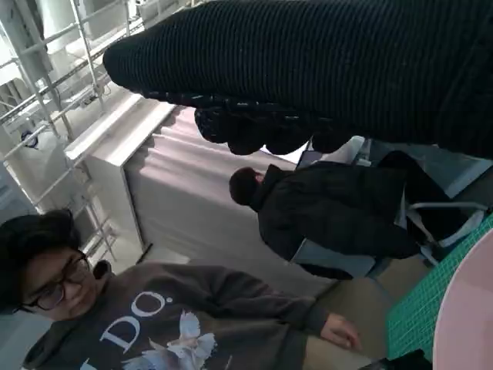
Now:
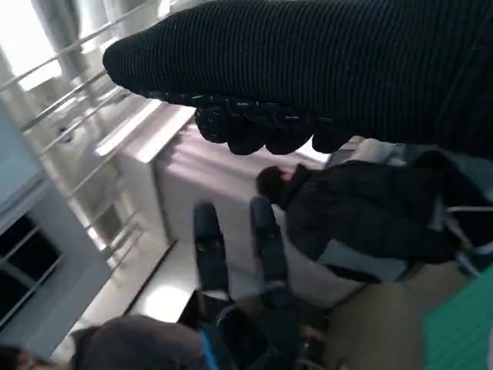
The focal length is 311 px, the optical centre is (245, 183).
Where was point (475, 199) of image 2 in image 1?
[438, 195]
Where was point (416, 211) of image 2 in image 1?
[383, 209]
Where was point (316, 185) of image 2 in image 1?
[288, 186]
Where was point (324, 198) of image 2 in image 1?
[296, 198]
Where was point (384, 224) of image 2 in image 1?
[354, 222]
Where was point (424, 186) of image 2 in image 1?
[390, 184]
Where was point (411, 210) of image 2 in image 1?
[378, 208]
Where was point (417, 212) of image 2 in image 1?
[383, 209]
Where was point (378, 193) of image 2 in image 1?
[347, 193]
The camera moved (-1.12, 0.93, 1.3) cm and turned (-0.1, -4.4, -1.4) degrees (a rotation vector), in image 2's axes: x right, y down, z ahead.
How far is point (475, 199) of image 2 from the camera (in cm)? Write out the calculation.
Match in image 1: (438, 195)
Lens distortion: small
With the camera's turn undone = (438, 195) rotated by (0.1, 4.4, 1.4) degrees = (472, 200)
Disparity in x = 472 - 475 = -3 px, too small to triangulate
Depth: about 152.9 cm
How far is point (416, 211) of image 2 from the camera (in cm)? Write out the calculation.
Match in image 1: (383, 209)
Lens distortion: small
With the camera's turn undone = (383, 209) rotated by (0.1, 4.4, 1.4) degrees = (412, 213)
Disparity in x = 412 - 416 = -4 px, too small to triangulate
Depth: about 127.8 cm
